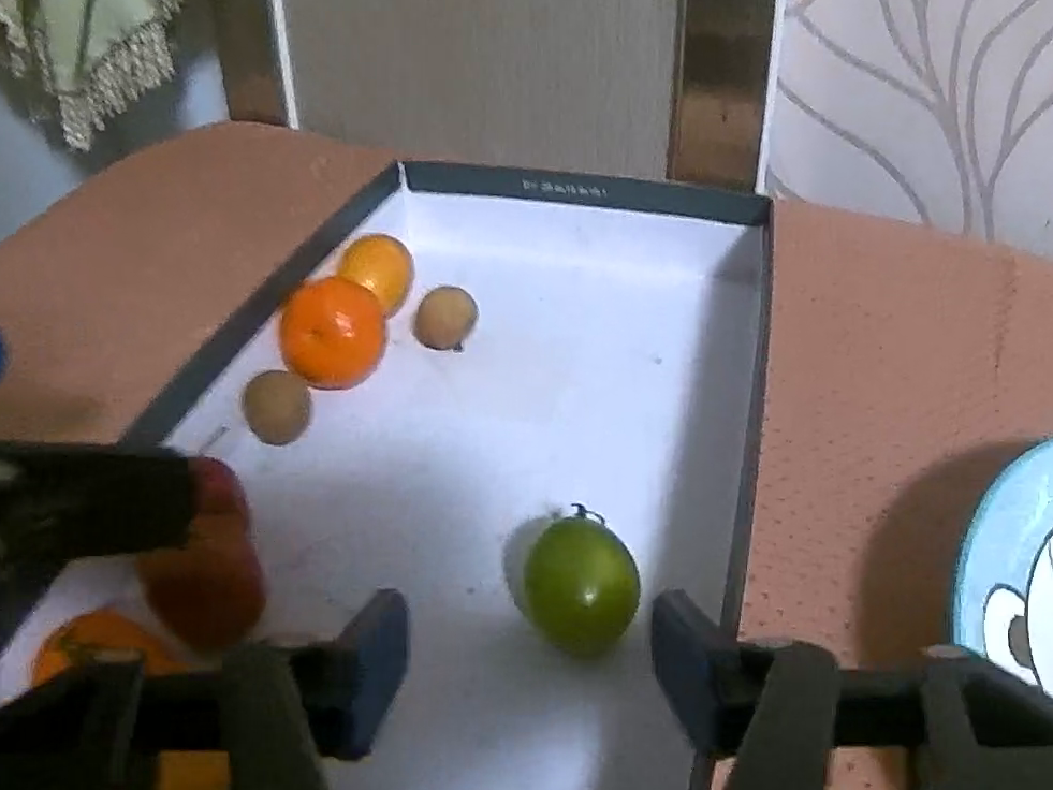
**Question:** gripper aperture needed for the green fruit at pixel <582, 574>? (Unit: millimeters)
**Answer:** 30 millimeters.

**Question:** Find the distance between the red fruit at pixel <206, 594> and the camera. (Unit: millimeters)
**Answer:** 187 millimeters.

